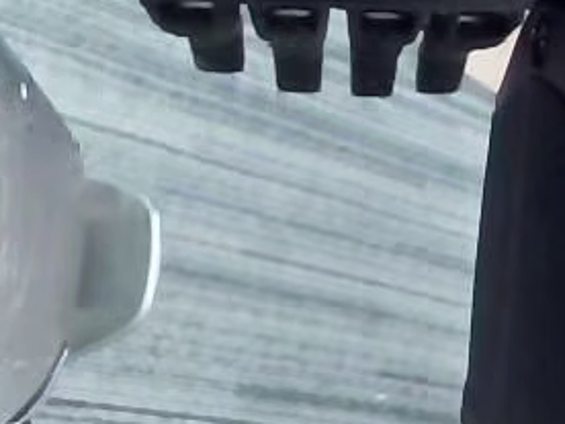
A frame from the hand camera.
**Question:** Distance from camera: which is greater, the surface at (33,361) or the surface at (344,322)?
**Answer:** The surface at (344,322)

**Question:** Which one is farther, camera-wise: the surface at (37,357) or the surface at (252,332)?
**Answer:** The surface at (252,332)

**Question:** Estimate the distance from the camera to the surface at (406,271). Report lengths in cm.
**Answer:** 52.2 cm

**Question:** At what distance from the camera does the surface at (283,187) appear? Report lengths in cm.
**Answer:** 50.3 cm

**Question:** Less than 30 cm between the lens and the surface at (97,31)? True or false?
**Answer:** False

